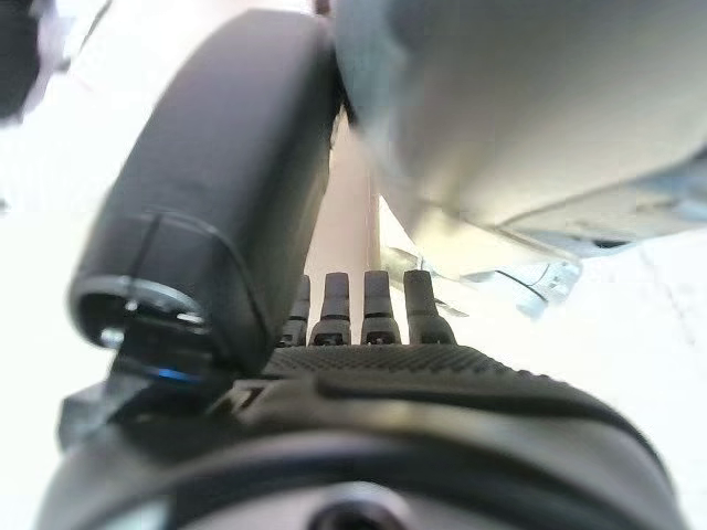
Q1. What's the depth to the spot at pixel (189,129)?
a) 39 mm
b) 26 mm
c) 59 mm
A1. c)

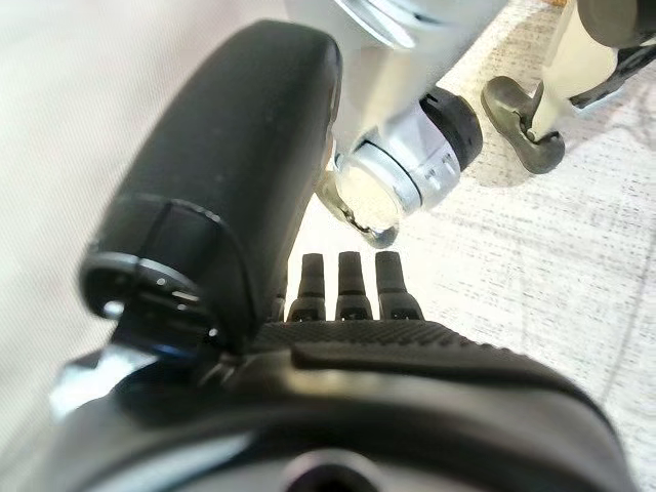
Q2. What's the depth to the spot at pixel (598,52)?
a) 1048 mm
b) 319 mm
c) 579 mm
A2. b)

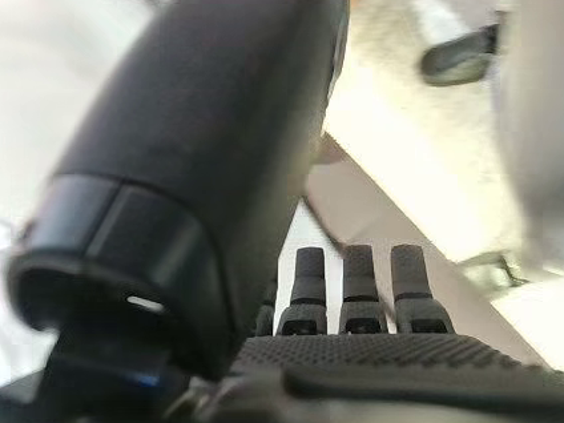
Q3. What's the depth to the spot at pixel (77,418)?
a) 79 mm
b) 51 mm
A3. b)

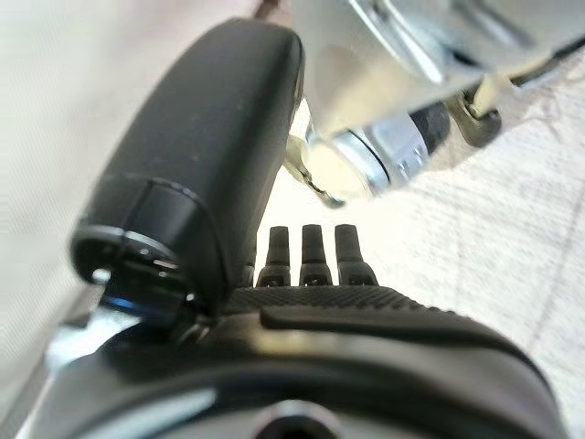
Q4. What's the depth to the spot at pixel (152,292)?
a) 27 mm
b) 219 mm
c) 54 mm
d) 109 mm
A4. c)

